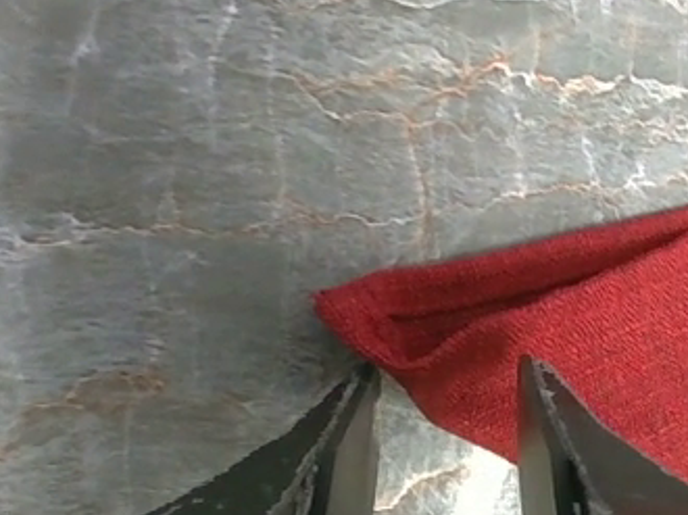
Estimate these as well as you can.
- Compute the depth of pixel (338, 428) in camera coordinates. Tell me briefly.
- It's about 10.8 cm away.
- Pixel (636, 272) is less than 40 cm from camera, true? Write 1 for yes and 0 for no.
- 1
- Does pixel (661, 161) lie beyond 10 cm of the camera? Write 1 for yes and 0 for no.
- 1
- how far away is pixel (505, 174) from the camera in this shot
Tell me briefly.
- Depth: 15.8 cm.
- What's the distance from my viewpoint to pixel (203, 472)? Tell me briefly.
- 14.4 cm.
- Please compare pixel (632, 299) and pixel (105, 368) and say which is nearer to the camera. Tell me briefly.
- That's pixel (105, 368).
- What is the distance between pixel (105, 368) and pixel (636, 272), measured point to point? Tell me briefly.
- Somewhere around 10.7 cm.
